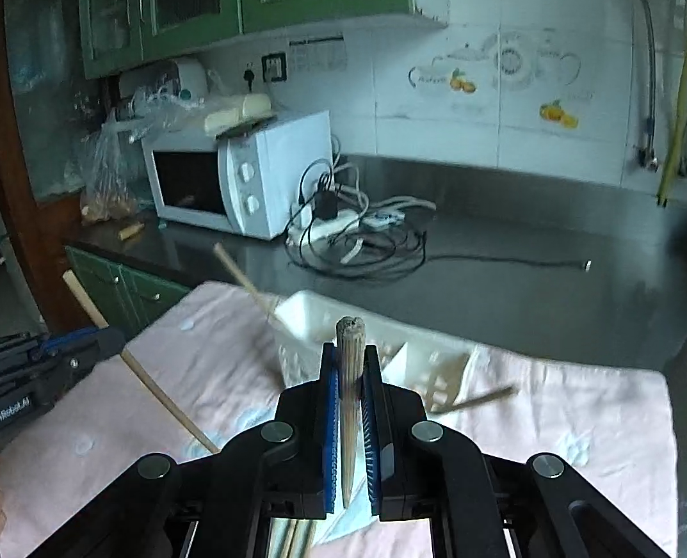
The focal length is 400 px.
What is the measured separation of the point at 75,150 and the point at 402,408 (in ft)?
4.61

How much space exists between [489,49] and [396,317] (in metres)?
0.66

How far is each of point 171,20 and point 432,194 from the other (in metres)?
0.82

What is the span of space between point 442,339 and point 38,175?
1.34m

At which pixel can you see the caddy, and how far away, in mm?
(313,318), 416 mm

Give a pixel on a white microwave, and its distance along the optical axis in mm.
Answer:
(242, 171), 796 mm

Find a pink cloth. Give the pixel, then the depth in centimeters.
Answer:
(569, 436), 37.5 centimeters

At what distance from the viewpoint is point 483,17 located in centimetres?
72.6

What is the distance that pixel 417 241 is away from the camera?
2.767 ft

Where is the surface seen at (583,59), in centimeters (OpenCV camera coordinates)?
(54.9, -49.0, 67.0)

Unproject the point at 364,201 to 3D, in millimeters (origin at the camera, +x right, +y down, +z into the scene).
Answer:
(52, -189, 950)

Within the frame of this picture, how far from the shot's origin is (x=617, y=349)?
1.645ft

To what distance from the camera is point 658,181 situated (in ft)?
2.33

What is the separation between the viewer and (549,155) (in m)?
0.83

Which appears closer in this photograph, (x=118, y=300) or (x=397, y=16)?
(x=397, y=16)

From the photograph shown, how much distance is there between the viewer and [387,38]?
2.797 feet

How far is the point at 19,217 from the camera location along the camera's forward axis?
92.3cm

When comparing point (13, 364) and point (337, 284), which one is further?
point (337, 284)

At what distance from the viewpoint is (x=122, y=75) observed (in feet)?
3.56

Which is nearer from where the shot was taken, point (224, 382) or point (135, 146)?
point (224, 382)
